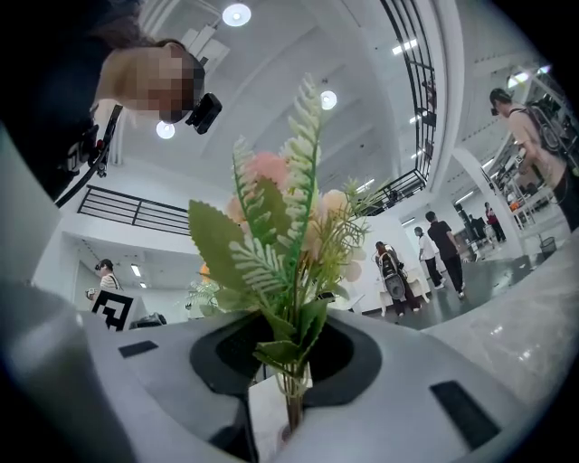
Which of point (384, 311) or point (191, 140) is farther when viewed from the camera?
point (191, 140)

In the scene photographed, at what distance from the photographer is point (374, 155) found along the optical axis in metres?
5.182

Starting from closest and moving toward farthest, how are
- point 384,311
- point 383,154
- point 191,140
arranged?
point 384,311 → point 191,140 → point 383,154

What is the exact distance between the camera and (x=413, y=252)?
7.968 feet

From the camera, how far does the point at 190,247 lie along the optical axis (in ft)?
9.673

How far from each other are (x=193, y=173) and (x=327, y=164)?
18.166ft

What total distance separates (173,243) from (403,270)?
534.3cm

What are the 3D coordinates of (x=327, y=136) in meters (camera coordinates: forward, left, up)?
(4.448, -1.447, 3.765)

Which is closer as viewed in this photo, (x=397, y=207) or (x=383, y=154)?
(x=397, y=207)

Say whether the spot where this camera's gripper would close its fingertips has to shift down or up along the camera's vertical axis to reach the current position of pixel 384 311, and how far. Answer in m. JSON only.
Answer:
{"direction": "down", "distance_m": 1.647}

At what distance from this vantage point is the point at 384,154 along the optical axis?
16.526 feet

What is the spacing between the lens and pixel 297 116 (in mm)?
3680

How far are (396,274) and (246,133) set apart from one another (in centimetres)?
560.0

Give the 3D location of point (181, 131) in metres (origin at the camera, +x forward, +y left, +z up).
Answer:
(2.955, 3.318, 3.190)

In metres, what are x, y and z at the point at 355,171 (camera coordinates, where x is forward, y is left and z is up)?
(5.981, -3.291, 3.124)

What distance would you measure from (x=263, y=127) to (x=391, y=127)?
16.471ft

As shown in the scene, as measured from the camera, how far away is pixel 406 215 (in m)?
3.727

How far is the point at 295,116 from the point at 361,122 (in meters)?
2.547

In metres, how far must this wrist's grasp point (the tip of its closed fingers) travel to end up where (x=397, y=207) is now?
5.275

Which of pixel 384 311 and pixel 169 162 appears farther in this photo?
pixel 169 162

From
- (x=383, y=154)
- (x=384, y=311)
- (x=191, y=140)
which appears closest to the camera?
(x=384, y=311)

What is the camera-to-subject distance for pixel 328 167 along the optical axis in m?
5.753

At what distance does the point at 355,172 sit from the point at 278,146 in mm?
4011

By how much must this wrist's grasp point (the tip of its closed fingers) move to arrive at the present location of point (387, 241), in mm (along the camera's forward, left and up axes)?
(2817, -2420, -121)

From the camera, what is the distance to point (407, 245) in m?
2.584

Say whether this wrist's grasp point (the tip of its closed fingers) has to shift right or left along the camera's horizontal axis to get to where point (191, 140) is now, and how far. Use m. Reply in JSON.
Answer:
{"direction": "left", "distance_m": 3.131}

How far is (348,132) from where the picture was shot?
4321 mm
